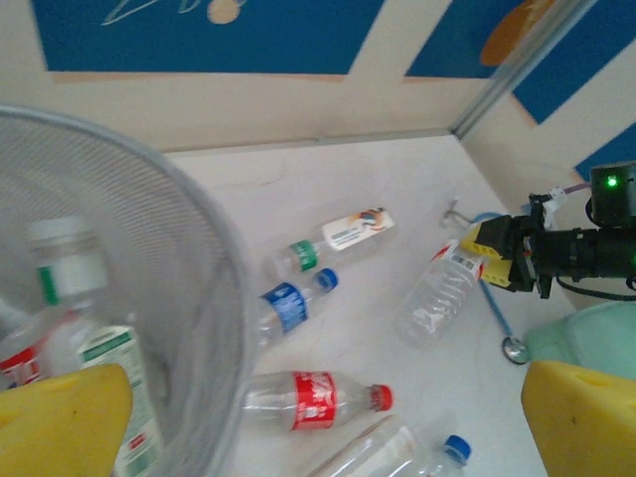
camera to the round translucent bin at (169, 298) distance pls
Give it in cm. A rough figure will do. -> That's 31 centimetres.
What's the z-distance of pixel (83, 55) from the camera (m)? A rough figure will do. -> I'd estimate 0.43 metres.
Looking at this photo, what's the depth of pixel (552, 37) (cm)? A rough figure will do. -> I'd say 74 centimetres.
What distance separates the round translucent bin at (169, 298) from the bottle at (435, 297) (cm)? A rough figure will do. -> 34 centimetres or so.
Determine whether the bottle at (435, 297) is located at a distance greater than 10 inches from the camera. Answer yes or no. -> Yes.
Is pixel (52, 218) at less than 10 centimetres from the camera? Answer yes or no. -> No.
